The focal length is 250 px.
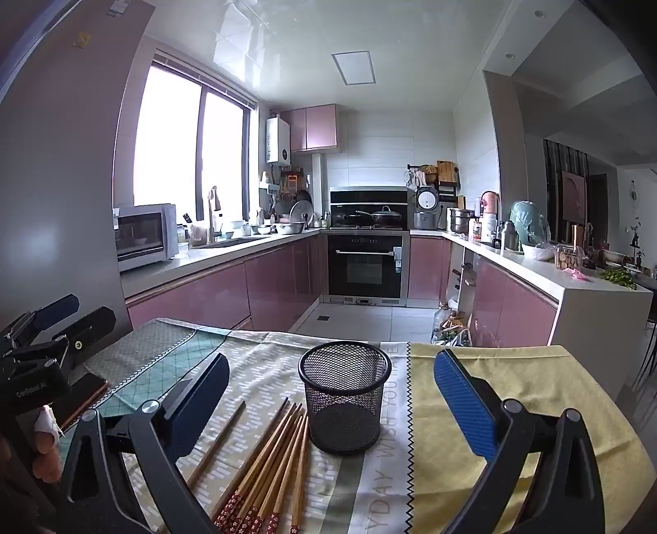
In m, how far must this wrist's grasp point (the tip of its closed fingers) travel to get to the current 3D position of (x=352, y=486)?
0.162

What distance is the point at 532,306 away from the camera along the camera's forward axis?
2.056 feet

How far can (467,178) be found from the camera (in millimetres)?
2173

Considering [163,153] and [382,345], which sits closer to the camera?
[382,345]

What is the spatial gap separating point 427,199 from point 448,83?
1334mm

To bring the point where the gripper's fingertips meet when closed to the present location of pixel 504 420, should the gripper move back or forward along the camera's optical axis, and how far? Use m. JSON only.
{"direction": "back", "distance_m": 0.073}

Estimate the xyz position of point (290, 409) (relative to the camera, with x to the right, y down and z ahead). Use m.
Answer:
(-0.050, 0.157, 0.287)

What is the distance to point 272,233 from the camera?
81.84 inches

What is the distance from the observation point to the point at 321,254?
2576 mm

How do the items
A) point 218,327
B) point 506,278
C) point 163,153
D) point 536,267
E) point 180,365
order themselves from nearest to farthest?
1. point 180,365
2. point 536,267
3. point 506,278
4. point 218,327
5. point 163,153

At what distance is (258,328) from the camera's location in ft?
4.697

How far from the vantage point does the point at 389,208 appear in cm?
265.1

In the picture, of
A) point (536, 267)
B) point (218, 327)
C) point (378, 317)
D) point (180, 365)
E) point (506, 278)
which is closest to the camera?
point (180, 365)

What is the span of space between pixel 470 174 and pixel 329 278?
1839 millimetres

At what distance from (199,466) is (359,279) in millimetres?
2437

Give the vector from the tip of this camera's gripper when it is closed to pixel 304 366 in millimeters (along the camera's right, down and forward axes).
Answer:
(-26, 44, 109)

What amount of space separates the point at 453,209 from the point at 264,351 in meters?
2.125

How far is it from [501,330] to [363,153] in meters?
2.543

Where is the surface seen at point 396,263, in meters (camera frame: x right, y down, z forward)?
(0.656, -0.208, 2.419)

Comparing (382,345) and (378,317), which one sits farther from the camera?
(378,317)

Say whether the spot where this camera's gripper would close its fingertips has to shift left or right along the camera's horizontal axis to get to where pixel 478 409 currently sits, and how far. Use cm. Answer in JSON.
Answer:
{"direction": "right", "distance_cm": 5.0}

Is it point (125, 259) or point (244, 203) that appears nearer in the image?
point (125, 259)

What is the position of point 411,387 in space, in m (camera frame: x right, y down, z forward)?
(0.115, 0.144, 0.322)

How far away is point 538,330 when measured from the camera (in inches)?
22.56

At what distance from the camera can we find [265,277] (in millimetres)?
1517

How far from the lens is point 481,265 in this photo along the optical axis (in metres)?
1.195

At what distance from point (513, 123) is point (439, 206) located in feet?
4.672
